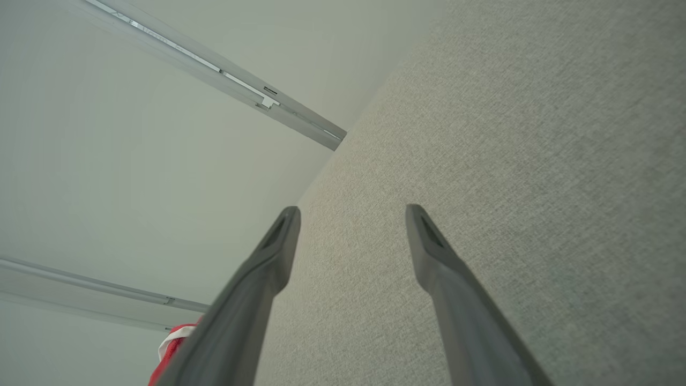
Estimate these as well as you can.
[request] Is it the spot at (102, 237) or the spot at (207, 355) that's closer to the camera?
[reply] spot at (207, 355)
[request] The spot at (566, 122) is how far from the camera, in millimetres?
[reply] 147
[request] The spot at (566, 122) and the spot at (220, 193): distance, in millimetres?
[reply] 887
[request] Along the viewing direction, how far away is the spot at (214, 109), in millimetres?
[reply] 704
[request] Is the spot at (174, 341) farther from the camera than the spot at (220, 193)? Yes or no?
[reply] no
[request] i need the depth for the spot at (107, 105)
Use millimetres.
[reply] 655
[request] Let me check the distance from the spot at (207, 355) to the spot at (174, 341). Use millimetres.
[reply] 567
